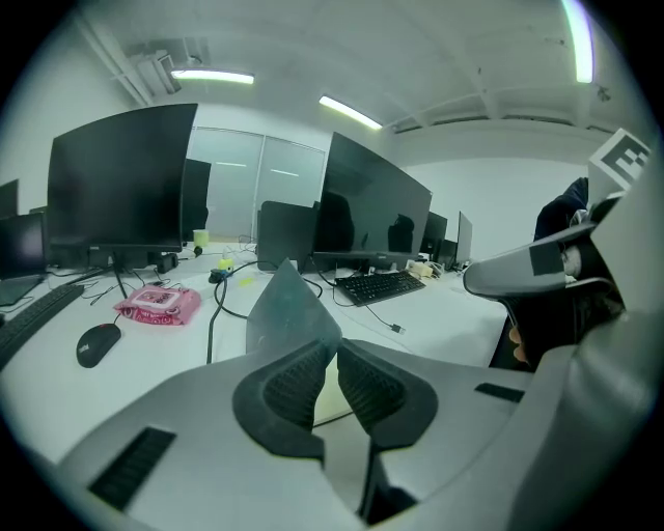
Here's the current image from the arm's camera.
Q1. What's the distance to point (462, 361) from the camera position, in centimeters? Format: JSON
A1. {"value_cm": 23}

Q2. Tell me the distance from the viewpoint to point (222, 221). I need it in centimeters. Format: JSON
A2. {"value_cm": 247}

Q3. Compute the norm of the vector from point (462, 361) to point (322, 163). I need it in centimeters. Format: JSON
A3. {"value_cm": 363}

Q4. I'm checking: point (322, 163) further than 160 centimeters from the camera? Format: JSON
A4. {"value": true}

